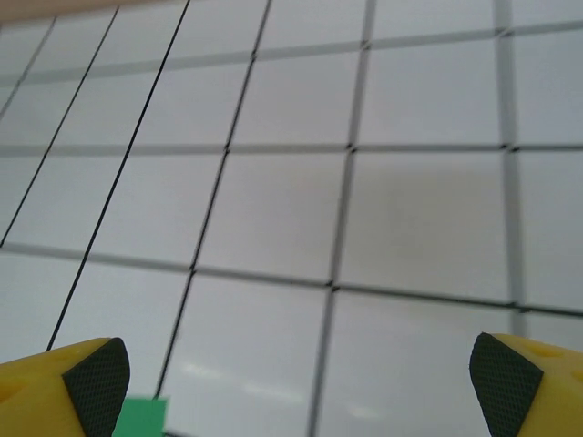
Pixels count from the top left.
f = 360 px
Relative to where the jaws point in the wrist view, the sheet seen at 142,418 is 5.3 inches down.
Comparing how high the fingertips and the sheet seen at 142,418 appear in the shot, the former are higher.
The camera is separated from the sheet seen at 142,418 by 8.6 inches.
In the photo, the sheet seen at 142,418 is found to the left of the gripper.
